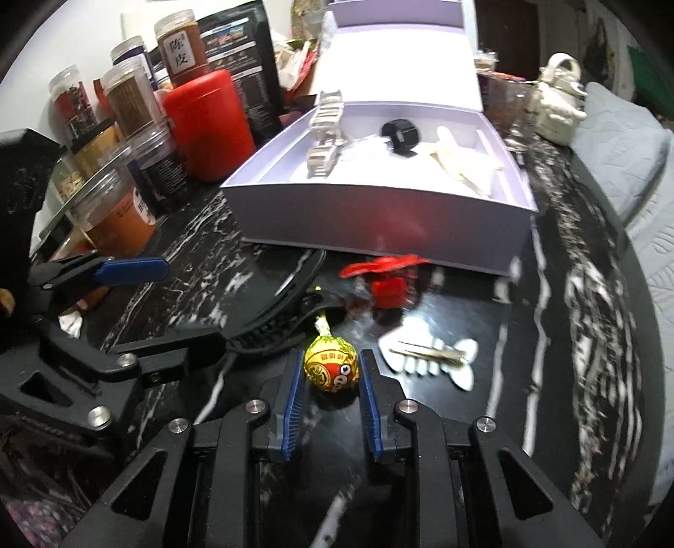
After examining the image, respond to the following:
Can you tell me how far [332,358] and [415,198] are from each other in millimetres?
100

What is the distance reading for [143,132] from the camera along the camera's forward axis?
0.683ft

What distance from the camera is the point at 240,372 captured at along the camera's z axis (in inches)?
5.82

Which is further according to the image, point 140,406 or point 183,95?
point 183,95

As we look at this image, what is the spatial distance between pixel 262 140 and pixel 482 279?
395 mm

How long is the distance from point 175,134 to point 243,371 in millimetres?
312

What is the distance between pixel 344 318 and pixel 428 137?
27.5cm

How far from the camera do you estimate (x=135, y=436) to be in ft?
0.405

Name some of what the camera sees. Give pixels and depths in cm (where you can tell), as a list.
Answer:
- white figurine [558, 102]
- white fishbone clip [429, 358]: 13.4 cm
- red bow clip [386, 265]: 13.8 cm
- yellow-wrapped lollipop [330, 371]: 10.6 cm
- black marble table [463, 321]: 14.4 cm

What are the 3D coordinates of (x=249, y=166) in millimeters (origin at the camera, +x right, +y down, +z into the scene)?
(-73, -107, 204)

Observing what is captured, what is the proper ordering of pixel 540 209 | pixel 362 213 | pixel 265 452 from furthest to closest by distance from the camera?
pixel 540 209 → pixel 362 213 → pixel 265 452

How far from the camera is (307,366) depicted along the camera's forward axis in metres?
0.113

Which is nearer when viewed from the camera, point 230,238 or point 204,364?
point 204,364

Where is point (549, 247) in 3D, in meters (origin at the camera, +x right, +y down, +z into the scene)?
(0.189, -0.035, 0.165)

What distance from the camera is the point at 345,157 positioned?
28.6 centimetres

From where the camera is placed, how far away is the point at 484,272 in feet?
0.532

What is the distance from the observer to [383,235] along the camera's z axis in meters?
0.169

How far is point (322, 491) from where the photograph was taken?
3.94 inches
